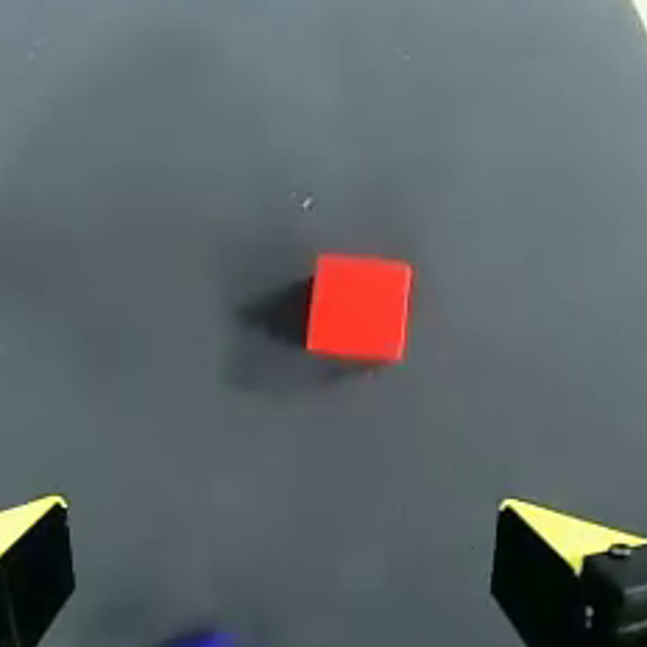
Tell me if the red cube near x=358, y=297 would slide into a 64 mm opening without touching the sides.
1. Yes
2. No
1
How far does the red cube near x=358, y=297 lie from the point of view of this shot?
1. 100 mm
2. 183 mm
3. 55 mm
2
